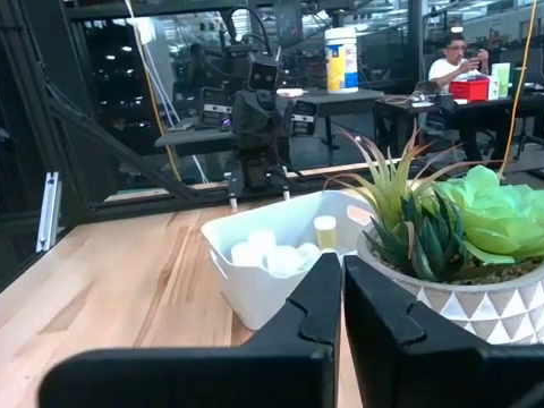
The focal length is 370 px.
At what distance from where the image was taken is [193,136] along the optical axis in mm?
1342

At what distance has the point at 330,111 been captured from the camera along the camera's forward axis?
1289mm

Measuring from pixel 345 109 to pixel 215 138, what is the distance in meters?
0.47

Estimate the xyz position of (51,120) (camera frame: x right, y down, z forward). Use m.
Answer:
(-0.401, -0.152, 0.712)

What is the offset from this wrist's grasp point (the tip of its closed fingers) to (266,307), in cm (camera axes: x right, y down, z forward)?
(-2.6, 8.0, 24.8)

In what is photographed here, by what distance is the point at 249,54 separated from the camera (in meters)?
0.62

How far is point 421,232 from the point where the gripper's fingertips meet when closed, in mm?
121

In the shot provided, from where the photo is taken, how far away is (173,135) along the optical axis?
1391 millimetres

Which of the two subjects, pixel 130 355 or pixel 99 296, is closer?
pixel 130 355

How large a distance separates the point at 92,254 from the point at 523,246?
61.5 cm

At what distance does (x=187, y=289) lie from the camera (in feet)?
1.58

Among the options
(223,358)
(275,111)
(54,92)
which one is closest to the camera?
(223,358)

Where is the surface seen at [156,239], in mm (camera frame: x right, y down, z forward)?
(-195, 61, 651)

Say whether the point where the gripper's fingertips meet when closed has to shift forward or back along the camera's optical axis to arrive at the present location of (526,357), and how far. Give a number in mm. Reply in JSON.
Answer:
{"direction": "back", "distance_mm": 75}

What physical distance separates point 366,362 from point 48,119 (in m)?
0.79

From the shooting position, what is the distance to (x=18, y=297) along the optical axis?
0.52 m

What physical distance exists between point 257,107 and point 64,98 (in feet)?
1.29

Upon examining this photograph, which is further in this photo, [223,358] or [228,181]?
[228,181]

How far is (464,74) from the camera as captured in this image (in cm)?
271.7

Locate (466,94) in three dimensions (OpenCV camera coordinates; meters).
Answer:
(1.455, -0.821, 2.619)

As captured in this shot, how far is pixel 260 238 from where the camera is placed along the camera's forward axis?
1.568ft

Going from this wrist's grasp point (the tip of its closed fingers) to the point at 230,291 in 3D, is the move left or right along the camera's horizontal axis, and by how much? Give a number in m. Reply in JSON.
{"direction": "left", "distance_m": 0.063}

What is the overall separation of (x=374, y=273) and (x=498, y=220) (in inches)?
6.09

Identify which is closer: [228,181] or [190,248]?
[190,248]

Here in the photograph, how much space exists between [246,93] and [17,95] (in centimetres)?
49.7

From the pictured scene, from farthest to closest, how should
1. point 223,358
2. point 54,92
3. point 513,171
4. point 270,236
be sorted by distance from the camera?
point 513,171 > point 54,92 > point 270,236 > point 223,358

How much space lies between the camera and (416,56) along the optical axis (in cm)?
321.3
